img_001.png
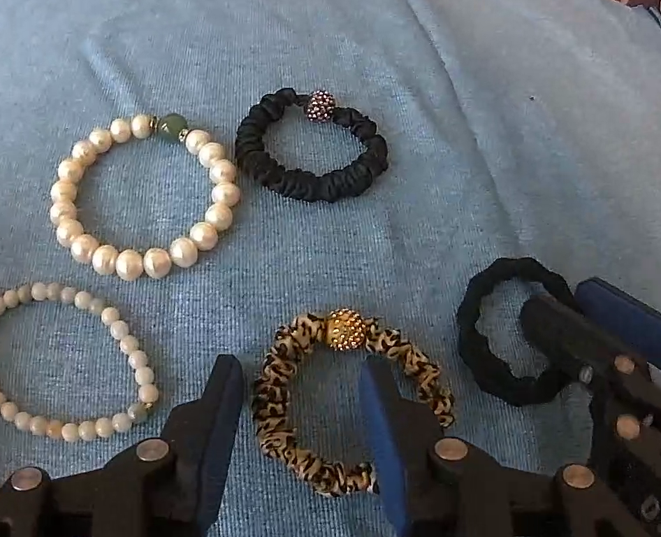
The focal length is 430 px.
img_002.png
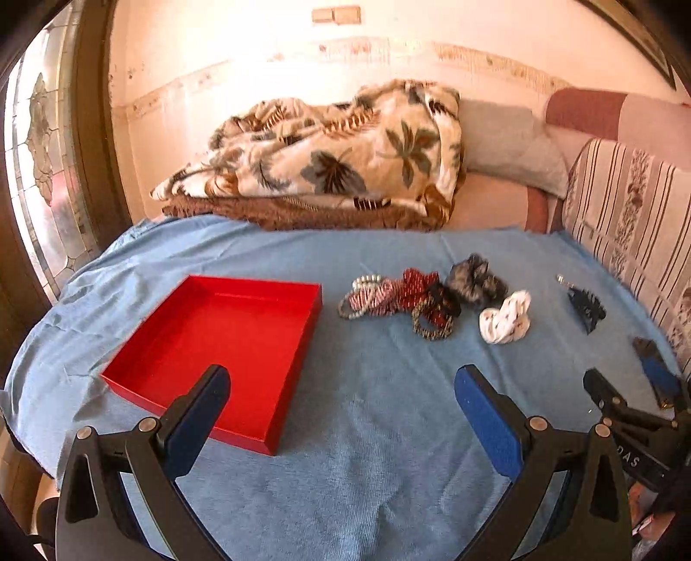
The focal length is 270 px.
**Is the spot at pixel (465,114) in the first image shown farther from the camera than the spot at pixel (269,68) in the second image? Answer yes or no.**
No.

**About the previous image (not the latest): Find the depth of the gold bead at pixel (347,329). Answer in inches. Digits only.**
5.1

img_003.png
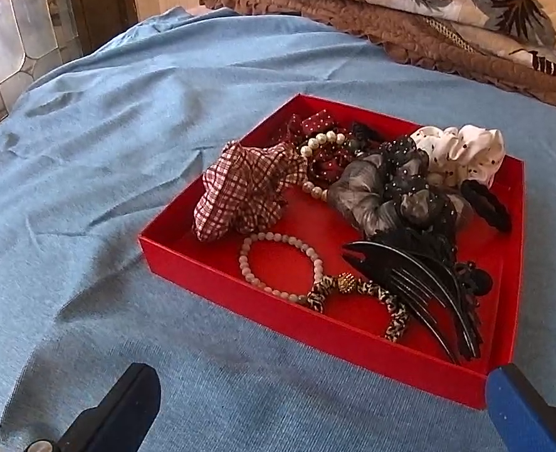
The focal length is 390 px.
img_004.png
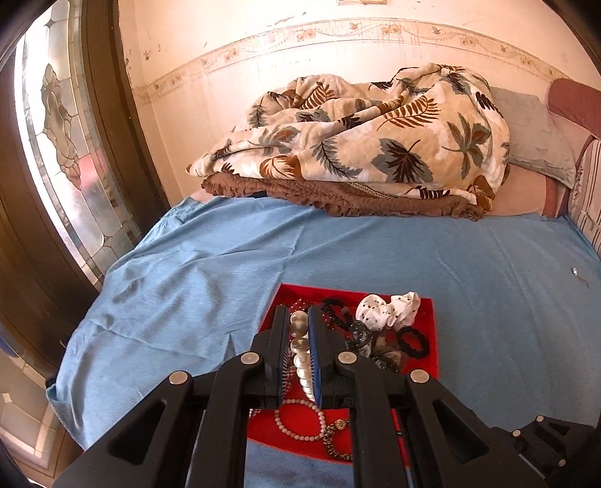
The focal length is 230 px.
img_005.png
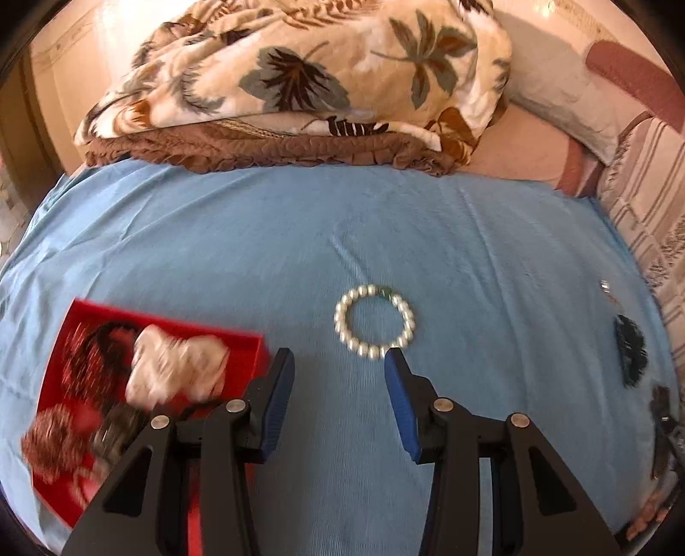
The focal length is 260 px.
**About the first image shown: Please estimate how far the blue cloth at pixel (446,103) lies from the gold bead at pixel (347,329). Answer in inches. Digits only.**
5.1

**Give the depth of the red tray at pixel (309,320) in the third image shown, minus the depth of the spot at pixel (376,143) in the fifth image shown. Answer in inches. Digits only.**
-5.7

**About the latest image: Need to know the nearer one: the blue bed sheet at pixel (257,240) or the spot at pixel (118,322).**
spot at pixel (118,322)

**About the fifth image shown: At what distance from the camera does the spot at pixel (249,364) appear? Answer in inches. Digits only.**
7.7

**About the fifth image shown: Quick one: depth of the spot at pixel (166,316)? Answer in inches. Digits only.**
8.5

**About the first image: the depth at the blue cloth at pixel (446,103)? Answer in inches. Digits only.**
7.6

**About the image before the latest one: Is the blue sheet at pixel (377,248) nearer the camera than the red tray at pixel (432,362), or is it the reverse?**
red tray

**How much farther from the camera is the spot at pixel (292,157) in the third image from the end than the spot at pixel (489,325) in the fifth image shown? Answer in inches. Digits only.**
2.3

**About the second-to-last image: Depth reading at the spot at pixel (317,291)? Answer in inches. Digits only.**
13.7

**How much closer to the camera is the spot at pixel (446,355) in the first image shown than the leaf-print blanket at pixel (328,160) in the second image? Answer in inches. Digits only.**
15.8

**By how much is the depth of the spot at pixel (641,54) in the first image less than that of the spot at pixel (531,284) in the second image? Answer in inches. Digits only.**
4.4

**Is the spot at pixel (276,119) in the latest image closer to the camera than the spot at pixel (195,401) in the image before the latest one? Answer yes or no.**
No.

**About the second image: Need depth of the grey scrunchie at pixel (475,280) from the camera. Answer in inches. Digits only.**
14.4

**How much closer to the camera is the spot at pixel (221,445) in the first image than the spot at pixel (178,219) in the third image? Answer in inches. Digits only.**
7.4

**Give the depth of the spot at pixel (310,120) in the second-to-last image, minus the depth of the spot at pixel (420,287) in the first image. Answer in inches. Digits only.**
18.5

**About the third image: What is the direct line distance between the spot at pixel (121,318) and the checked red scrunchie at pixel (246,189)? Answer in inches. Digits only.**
4.6

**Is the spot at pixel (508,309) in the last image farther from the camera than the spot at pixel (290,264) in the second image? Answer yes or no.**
No.

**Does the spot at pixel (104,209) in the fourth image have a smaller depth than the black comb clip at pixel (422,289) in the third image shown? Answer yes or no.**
No.

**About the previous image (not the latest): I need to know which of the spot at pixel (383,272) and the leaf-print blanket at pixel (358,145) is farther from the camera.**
leaf-print blanket at pixel (358,145)

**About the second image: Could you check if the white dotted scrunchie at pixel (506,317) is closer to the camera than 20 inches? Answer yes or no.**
Yes.

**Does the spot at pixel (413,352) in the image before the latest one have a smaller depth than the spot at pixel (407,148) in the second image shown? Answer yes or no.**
Yes.

